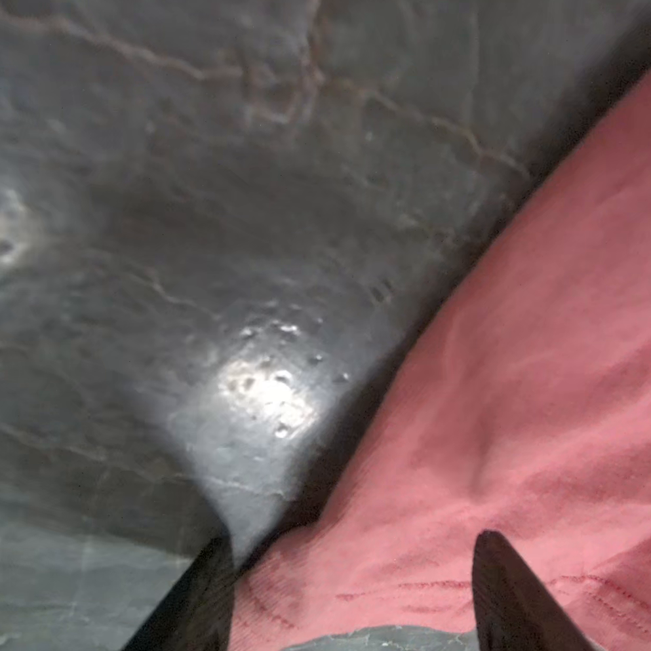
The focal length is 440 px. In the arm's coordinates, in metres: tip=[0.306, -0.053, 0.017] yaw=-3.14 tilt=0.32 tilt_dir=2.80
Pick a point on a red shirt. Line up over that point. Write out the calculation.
Red shirt: at (644, 315)
Where the gripper would land: (347, 560)
Gap right in the image ≈ 0.057 m
Gap up in the image ≈ 0.050 m
Image right, in the arm's axes = (cos(yaw), sin(yaw)) = (cos(-3.14), sin(-3.14)) = (-1.000, -0.002)
Image up, in the arm's axes = (-sin(yaw), cos(yaw)) = (0.002, -1.000)
Move = gap right * image right + gap up * image up = 0.057 * (-1.000, -0.002) + 0.050 * (0.002, -1.000) = (-0.057, -0.050) m
Target = tip + move = (0.306, -0.053) + (-0.057, -0.050) = (0.249, -0.103) m
Distance to move = sqrt((-0.057)^2 + (-0.050)^2) = 0.076 m
Already lined up (within 0.02 m)? 0.076 >= 0.02, so no
